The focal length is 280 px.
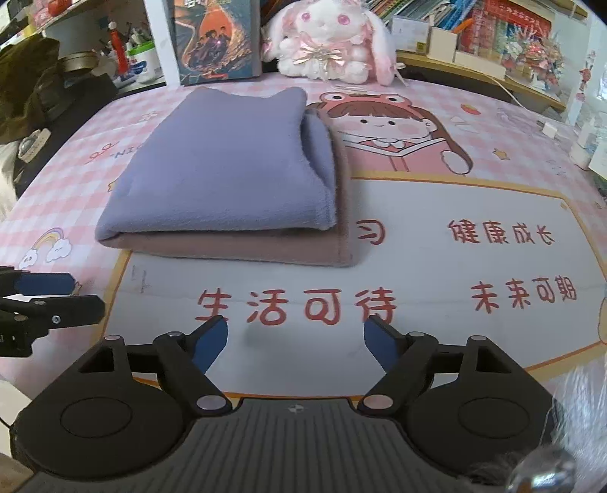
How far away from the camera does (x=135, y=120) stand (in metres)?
0.397

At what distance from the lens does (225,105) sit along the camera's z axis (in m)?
0.272

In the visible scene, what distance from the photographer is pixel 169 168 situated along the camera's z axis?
0.211 metres

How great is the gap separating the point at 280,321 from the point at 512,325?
0.173m

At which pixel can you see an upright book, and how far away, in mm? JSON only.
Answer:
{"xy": [216, 38], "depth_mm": 388}

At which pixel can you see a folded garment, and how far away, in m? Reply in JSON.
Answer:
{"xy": [224, 178], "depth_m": 0.197}

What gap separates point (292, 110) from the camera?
0.247 meters

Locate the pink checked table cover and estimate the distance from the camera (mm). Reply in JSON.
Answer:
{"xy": [455, 212], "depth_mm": 227}

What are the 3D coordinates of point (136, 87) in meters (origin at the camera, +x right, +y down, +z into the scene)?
(-0.394, -0.413, 0.542)

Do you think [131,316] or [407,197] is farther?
[407,197]

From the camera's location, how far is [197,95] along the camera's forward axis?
0.977 feet

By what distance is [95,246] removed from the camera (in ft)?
0.747

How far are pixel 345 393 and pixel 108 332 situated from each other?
17.4cm

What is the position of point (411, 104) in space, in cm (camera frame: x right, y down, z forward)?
(18.1, -22.7, 36.5)

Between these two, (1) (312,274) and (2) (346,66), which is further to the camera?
(2) (346,66)

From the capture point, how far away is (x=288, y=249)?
200mm

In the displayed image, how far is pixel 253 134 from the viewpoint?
0.739 feet

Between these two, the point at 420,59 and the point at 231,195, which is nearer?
the point at 231,195

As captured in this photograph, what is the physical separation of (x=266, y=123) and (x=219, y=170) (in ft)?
0.236

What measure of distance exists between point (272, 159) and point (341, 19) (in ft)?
1.077
